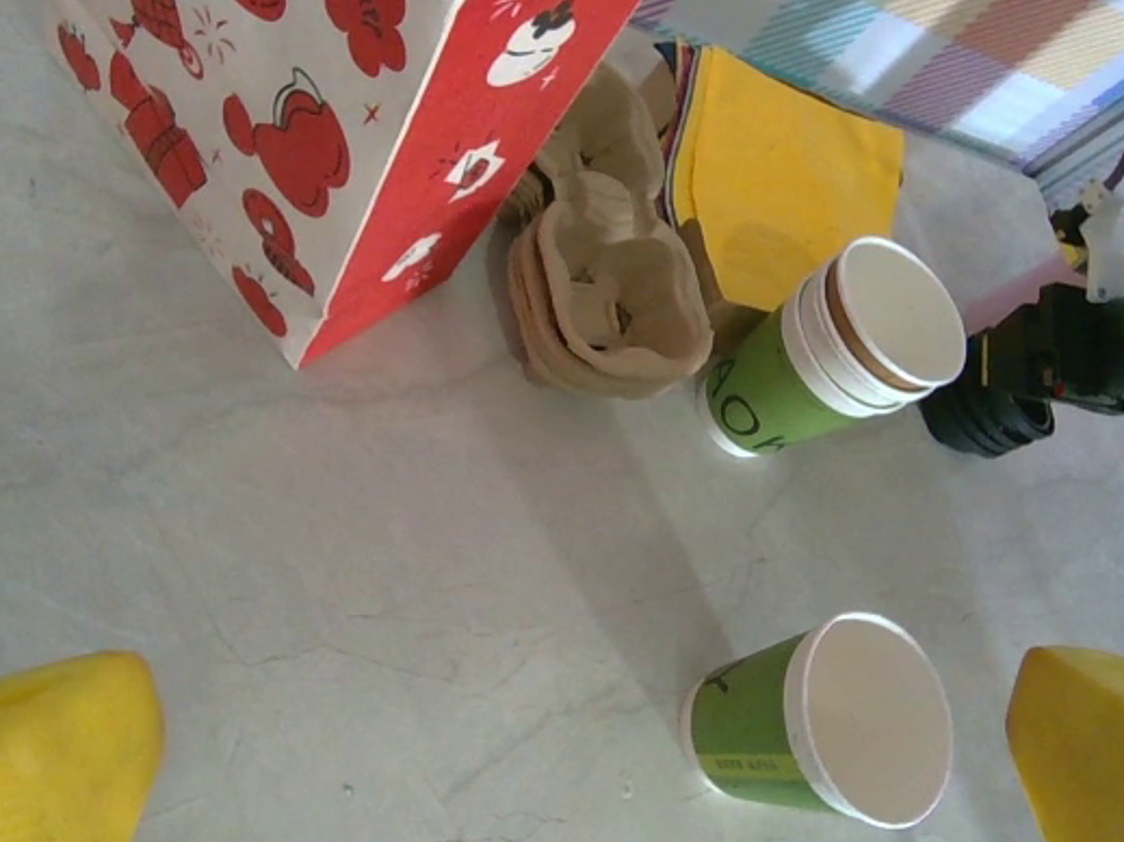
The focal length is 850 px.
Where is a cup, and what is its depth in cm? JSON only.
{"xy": [830, 719], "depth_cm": 40.9}
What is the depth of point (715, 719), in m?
0.414
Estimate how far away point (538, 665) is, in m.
0.416
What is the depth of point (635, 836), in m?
0.404
